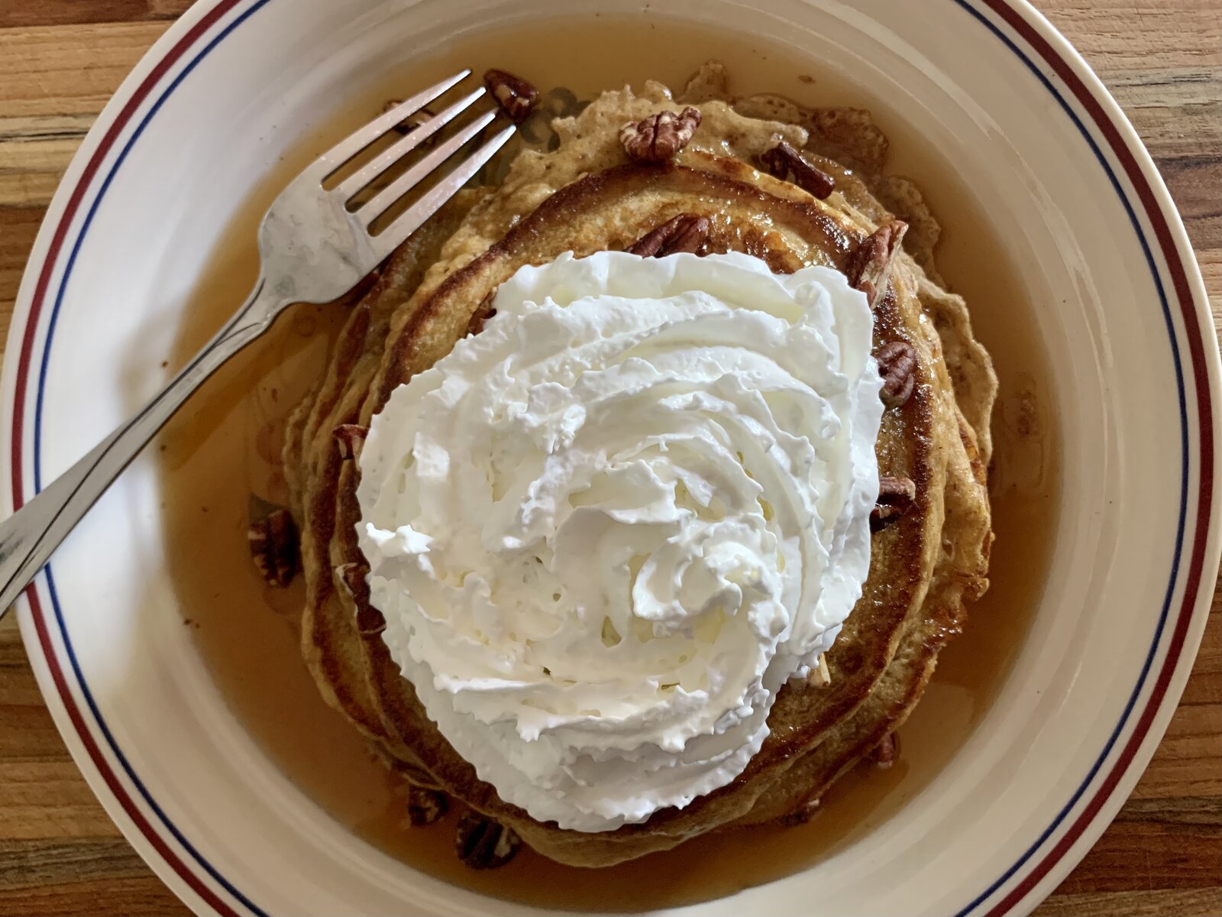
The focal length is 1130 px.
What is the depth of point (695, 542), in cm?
21.1
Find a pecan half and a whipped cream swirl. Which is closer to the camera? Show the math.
Pecan half: at (877, 260), depth ≈ 25.8 cm
Whipped cream swirl: at (627, 521), depth ≈ 20.9 cm
Comparison: 20.9 < 25.8
Answer: whipped cream swirl
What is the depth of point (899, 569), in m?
0.259
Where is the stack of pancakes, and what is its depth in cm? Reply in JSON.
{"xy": [615, 218], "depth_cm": 26.4}
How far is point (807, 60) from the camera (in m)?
0.293
